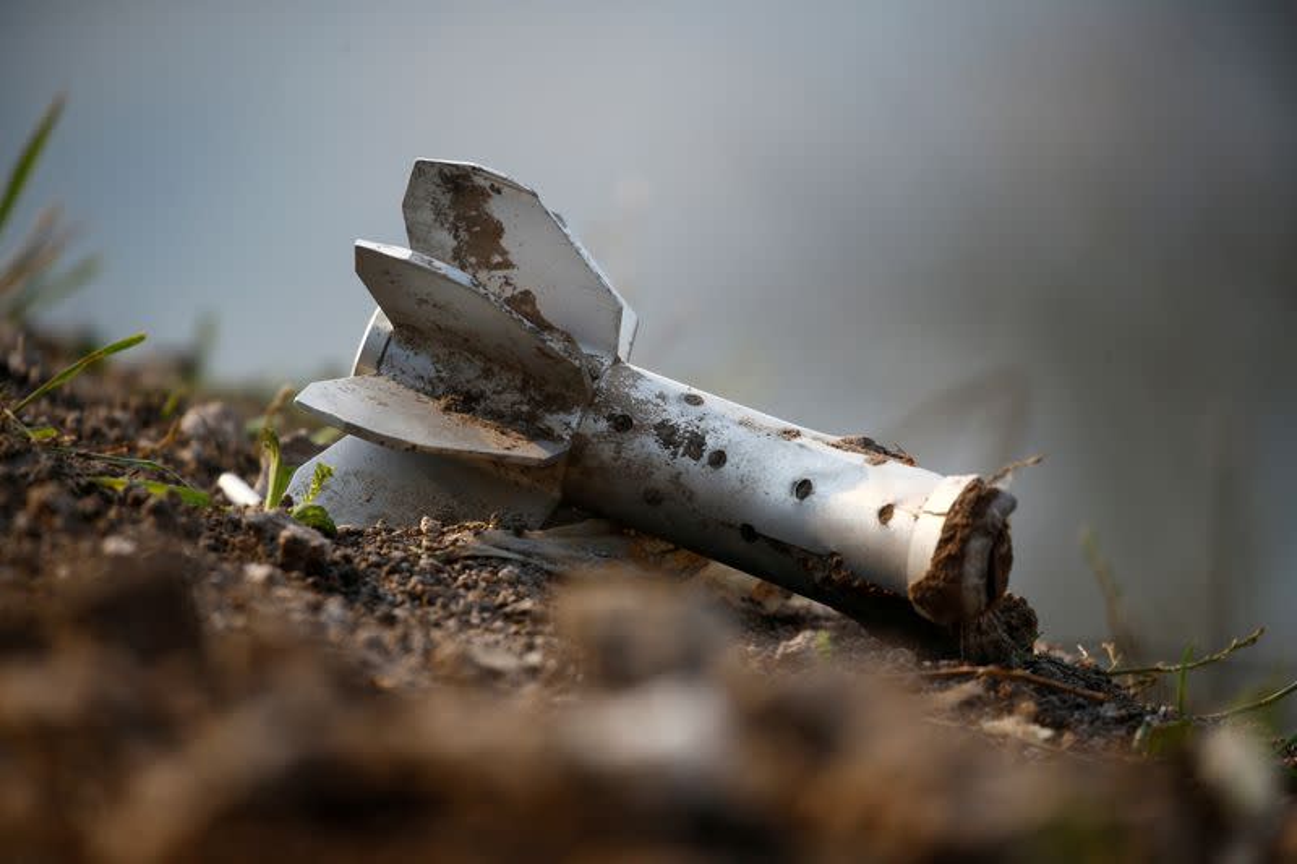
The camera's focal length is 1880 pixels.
What distance is there between the metal fin located at (417, 420) and the green grass blade located at (80, 368)?
a: 4.8 cm b: 2.3 cm c: 9.9 cm
-> c
What distance is there between the spot at (91, 728) and the spot at (98, 610)?
a: 1.8 cm b: 3.4 cm
-> b
What distance is there between the white painted metal tube located at (787, 500) and the spot at (543, 295)?
a: 10.4 cm b: 17.9 cm
-> a
Give me the range from the camera to the metal fin located at (417, 420).
a: 32.1 cm b: 56.9 cm c: 179.0 cm d: 101.0 cm
-> b
am i right that the spot at (91, 728) is further from camera than the spot at (543, 295)
a: No b: Yes
-> a
The spot at (98, 610) vs the spot at (470, 206), which is nearer the lens?
a: the spot at (470, 206) b: the spot at (98, 610)
-> b
Range to the green grass blade located at (80, 368)?
a: 54.8 cm b: 9.8 cm c: 17.4 cm d: 30.9 cm
-> a
